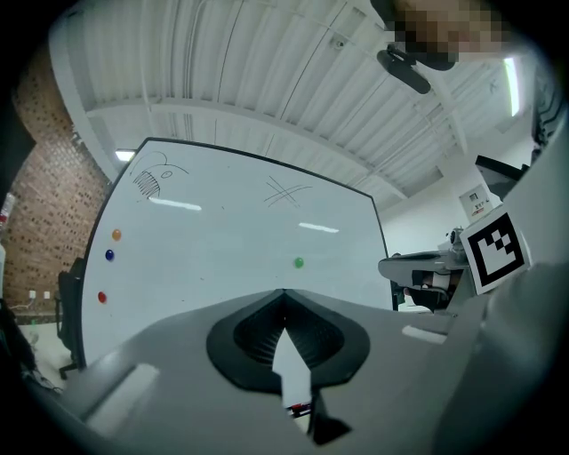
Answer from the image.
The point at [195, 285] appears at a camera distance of 10.7 inches.
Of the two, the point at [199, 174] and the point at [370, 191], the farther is the point at [370, 191].
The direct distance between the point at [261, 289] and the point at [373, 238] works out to 22.9 inches.
